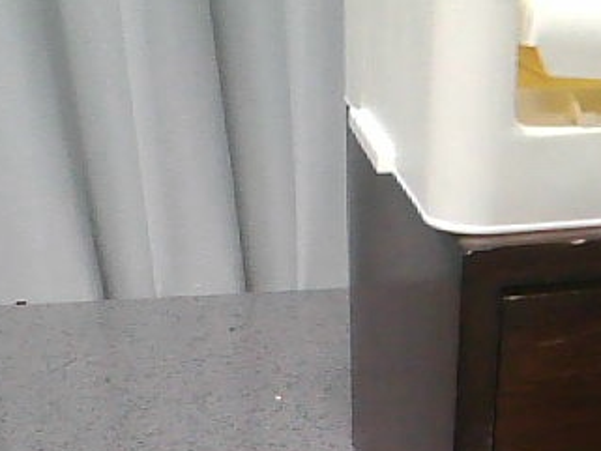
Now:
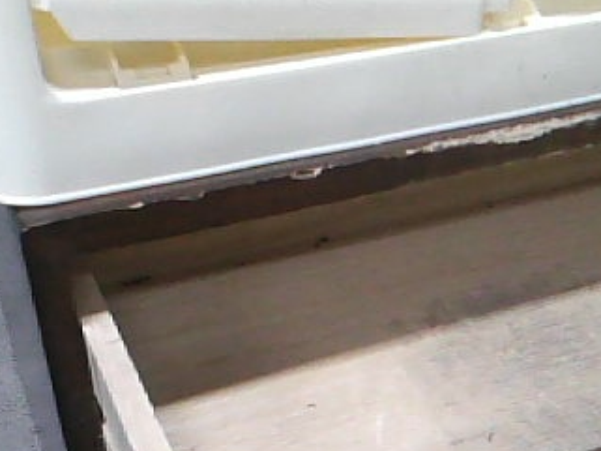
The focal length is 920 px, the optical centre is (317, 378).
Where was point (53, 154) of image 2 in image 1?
[505, 185]
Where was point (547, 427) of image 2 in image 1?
out of view
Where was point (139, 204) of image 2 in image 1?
[580, 241]
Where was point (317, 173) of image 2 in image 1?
out of view
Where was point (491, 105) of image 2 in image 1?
out of view
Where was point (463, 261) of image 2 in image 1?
out of view
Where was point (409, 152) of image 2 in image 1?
out of view
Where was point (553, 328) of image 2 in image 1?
out of view
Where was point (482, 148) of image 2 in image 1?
out of view
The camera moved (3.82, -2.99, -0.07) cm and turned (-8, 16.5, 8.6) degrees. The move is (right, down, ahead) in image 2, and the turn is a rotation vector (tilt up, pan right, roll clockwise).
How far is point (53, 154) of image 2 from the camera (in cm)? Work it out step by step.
Same point in image 1: (505, 185)
Lens distortion: small
Without the rotation = (505, 185) rotated by (8, -16.5, -8.6) degrees = (198, 42)
Parallax in x = 198 - 53 = 145 px
Pixels from centre = 198 - 317 = -119 px
Depth = (focal length * move right - pixels from centre * move ahead) / parallax = (920 * 3.82 - (-119) * (-0.07)) / 145 = (3514.4 - 8.33) / 145 = 3506.07 / 145 = 24.2 cm
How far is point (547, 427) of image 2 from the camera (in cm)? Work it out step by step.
Same point in image 1: out of view, so can't triangulate
Estimated depth: about 30.2 cm
